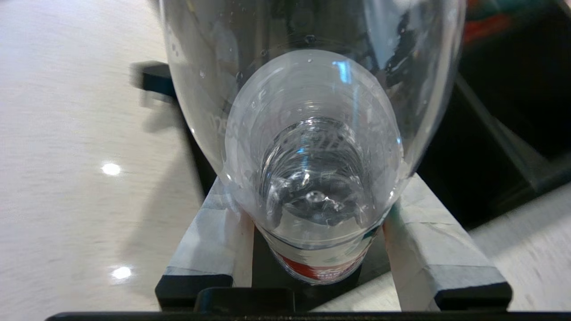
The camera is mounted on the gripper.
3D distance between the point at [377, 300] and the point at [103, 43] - 39.9 centimetres
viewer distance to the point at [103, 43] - 34.6 centimetres
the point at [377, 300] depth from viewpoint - 20.0 centimetres
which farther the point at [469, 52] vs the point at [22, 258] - The point at [22, 258]
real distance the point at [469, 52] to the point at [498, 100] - 7.0 centimetres
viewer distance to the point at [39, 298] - 23.3 centimetres
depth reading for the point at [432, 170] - 22.6 centimetres
